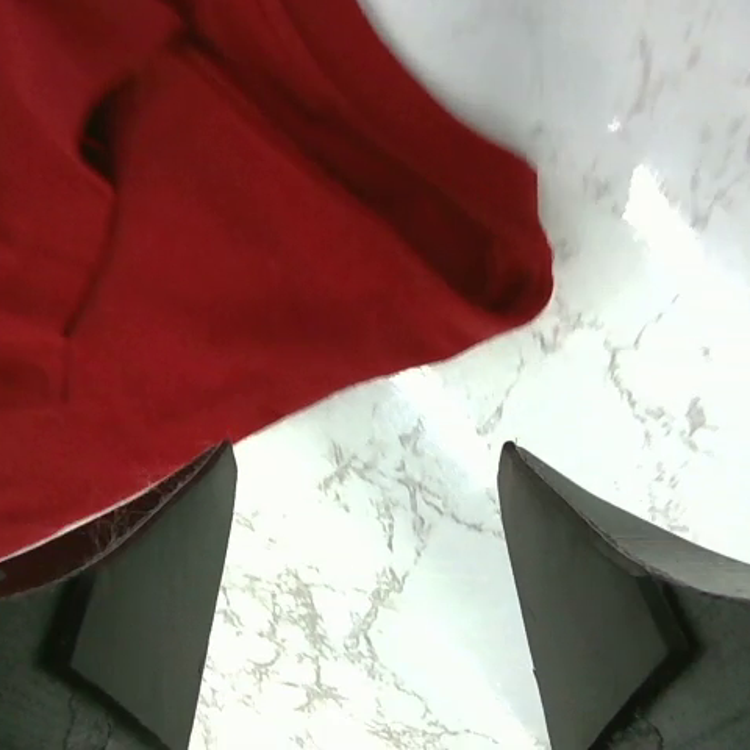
> Give me the side offset to the red cloth seen at [302, 235], measured from the fingertips.
0.020 m to the left
> Estimate depth: the red cloth seen at [302, 235].
0.195 m
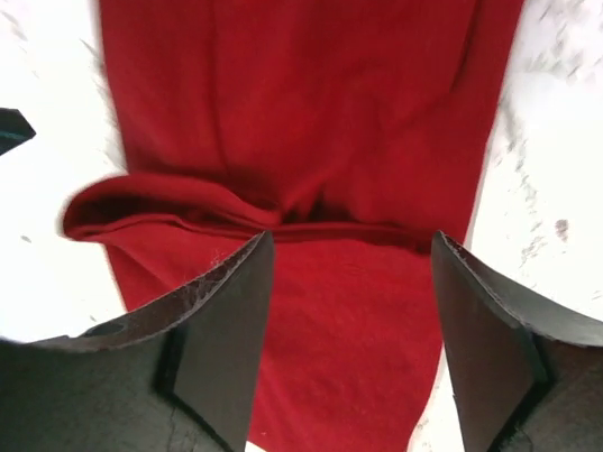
> Give me the side offset to the red cloth seen at [305, 64], measured from the fingertips.
0.023 m to the left
> Estimate depth: the red cloth seen at [305, 64].
0.220 m
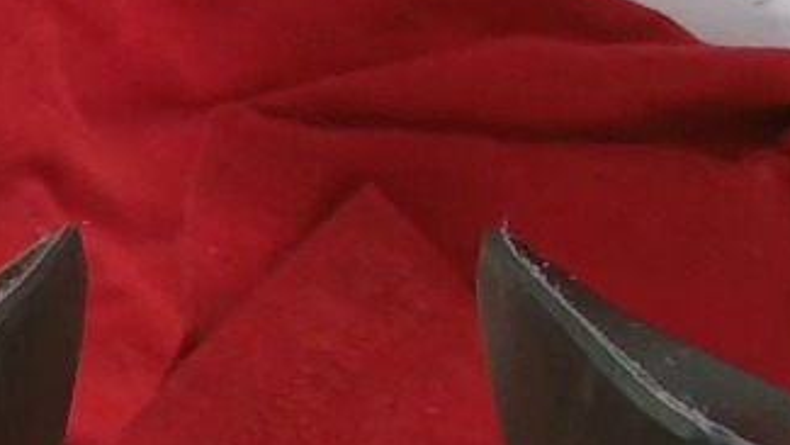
> Give me the side offset to the red cloth seen at [98, 1], measured from the fingertips.
0.041 m to the left
> Estimate depth: the red cloth seen at [98, 1].
0.212 m
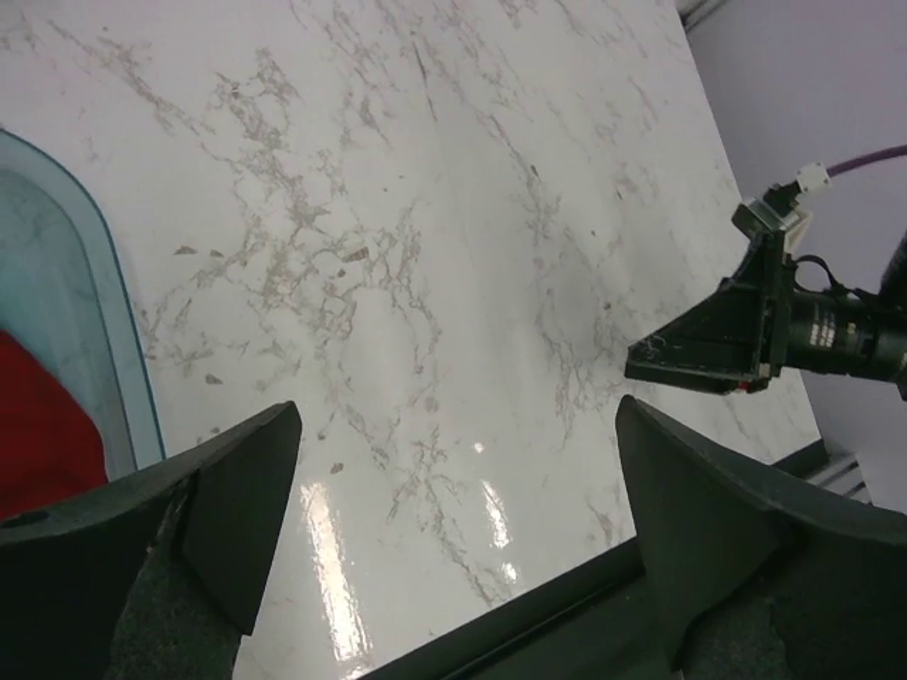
> Give me the side offset to the red cloth seen at [51, 449], measured from the fingertips.
0.211 m to the left
> Estimate depth: the red cloth seen at [51, 449].
0.285 m
